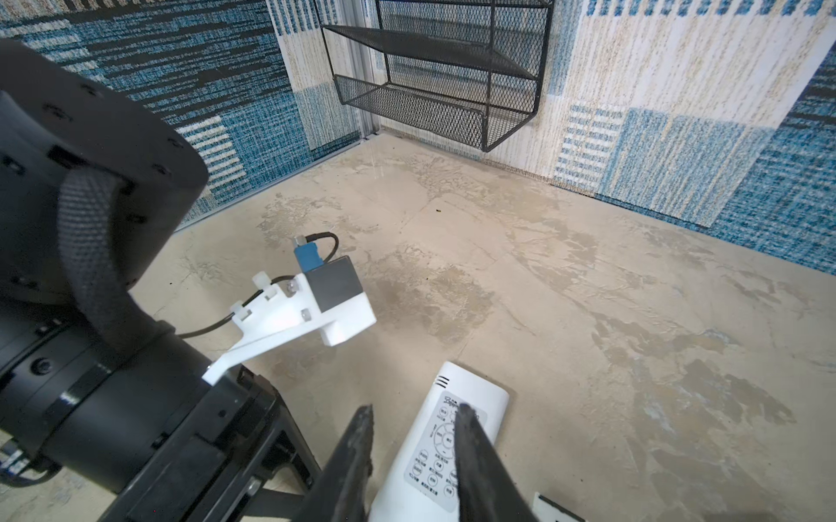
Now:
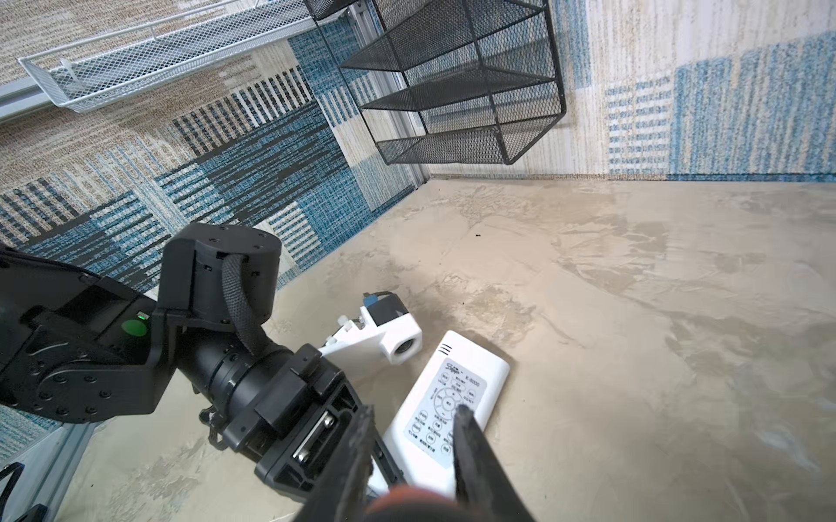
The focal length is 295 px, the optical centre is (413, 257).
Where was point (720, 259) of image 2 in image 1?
[629, 276]
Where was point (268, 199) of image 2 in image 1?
[181, 104]
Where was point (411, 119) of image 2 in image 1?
[372, 58]
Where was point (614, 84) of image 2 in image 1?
[579, 102]
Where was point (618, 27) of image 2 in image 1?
[599, 52]
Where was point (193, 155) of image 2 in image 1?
[63, 8]
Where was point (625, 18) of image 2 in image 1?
[607, 47]
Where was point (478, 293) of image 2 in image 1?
[441, 271]
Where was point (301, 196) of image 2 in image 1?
[228, 111]
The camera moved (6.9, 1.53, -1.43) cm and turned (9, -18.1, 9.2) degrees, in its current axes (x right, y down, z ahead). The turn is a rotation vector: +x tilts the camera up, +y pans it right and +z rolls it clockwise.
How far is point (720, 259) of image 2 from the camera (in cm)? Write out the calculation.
In image 1: (629, 276)
Lens distortion: small
Without the rotation = (629, 276) rotated by (-9, 18.1, -9.2) degrees = (835, 281)
Shift in x = 835 - 720 = 115 px
Pixels from centre = 835 - 413 = 422 px
Depth = (focal length · move right - pixels from centre · move ahead) / shift = (295 · 6.9 - 422 · (-1.43)) / 115 = (2035.5 - (-603.46)) / 115 = 2638.96 / 115 = 22.9 cm
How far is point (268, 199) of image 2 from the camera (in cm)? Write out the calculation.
In image 1: (181, 104)
Lens distortion: small, but non-square pixels can throw off triangulation
Estimated depth ≈ 59.3 cm
